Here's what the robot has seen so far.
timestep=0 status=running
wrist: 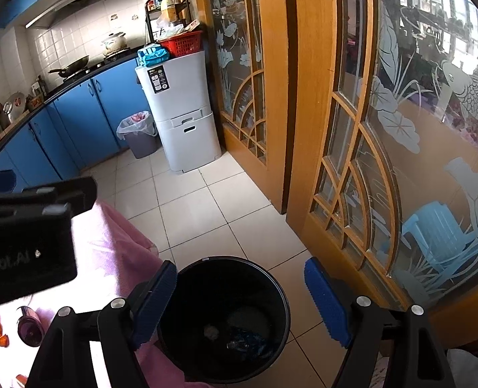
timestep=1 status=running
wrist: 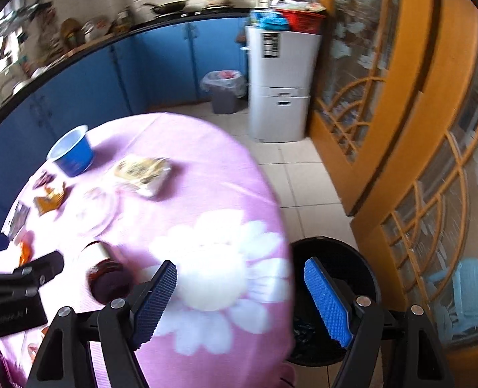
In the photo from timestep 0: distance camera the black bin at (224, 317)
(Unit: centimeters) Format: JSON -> {"result_cm": 44.0}
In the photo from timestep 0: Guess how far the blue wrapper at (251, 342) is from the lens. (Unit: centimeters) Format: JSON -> {"result_cm": 38.9}
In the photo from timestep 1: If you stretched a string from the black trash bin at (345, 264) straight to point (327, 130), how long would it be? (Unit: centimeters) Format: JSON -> {"result_cm": 84.3}
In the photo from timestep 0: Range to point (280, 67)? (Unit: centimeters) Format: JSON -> {"result_cm": 50.2}
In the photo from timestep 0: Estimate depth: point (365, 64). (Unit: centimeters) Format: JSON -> {"result_cm": 27.7}
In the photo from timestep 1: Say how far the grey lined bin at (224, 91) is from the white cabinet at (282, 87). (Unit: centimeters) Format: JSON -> {"result_cm": 50.9}
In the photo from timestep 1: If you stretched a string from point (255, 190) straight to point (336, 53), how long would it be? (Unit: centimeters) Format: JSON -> {"result_cm": 96.3}
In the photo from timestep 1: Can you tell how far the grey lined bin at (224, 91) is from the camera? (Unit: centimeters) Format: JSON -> {"result_cm": 130.7}
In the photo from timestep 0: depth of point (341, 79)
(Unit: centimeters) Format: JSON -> {"result_cm": 36.3}
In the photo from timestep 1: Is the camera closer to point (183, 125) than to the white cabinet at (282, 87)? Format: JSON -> {"result": true}
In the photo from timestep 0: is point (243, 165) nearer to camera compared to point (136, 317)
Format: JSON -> {"result": false}
